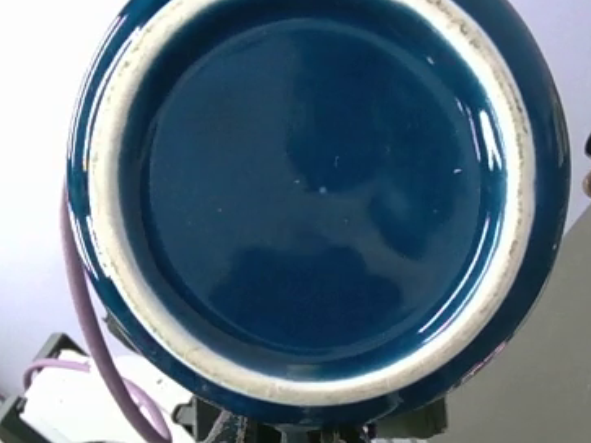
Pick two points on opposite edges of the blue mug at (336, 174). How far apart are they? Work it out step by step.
True size ≈ 7.6 cm
Endpoints: (67, 174), (569, 174)
Apparent size = 569 − 67 = 502 px
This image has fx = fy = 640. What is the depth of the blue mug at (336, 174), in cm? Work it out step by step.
Distance from the camera = focal length × true size ÷ apparent size = 640 × 7.6 ÷ 502 = 9.7 cm
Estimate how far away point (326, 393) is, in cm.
10.1
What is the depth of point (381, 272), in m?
0.10
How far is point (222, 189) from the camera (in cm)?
10.2
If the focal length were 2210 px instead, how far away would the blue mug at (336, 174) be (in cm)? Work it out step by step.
Distance from the camera = focal length × true size ÷ apparent size = 2210 × 7.6 ÷ 502 = 33.5 cm
